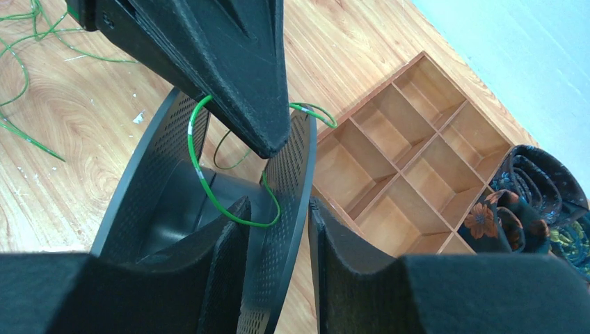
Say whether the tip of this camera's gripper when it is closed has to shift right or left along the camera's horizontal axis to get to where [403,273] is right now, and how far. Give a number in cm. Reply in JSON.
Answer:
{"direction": "right", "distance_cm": 1.8}

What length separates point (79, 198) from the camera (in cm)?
27.0

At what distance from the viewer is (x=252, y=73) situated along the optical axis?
0.098 m

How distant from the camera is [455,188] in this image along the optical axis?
38.9 centimetres

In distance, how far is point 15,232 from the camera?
24.9 cm

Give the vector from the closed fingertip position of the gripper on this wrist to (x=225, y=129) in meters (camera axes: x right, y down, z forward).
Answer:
(-0.068, -0.059, 0.185)

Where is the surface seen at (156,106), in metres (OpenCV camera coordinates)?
(-0.146, -0.063, 0.320)

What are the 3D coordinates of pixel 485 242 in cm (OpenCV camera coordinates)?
(20.0, 8.0, 30.6)

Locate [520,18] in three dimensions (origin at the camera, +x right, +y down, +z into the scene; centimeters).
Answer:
(32.1, -20.7, 41.7)

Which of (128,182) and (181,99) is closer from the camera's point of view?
(128,182)

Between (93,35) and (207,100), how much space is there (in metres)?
0.320

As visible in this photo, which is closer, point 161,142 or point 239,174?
point 161,142

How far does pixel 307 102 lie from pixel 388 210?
16.5 cm

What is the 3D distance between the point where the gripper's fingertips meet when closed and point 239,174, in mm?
180

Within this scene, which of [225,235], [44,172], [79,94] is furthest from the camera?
[79,94]

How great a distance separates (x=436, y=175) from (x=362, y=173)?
11.1cm

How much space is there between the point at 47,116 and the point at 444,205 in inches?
17.88

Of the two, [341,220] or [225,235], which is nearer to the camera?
[225,235]

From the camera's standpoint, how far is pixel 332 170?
35.3 centimetres

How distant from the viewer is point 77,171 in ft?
0.909

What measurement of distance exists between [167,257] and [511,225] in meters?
0.391

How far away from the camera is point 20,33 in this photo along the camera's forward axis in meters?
0.305

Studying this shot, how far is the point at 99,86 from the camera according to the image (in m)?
0.310

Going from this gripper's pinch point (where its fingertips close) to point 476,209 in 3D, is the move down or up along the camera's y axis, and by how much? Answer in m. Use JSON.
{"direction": "down", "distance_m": 0.029}

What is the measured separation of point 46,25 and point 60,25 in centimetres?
1.3

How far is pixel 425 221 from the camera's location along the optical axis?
1.121ft

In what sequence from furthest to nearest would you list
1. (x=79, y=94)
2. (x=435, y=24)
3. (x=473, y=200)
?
(x=435, y=24)
(x=473, y=200)
(x=79, y=94)
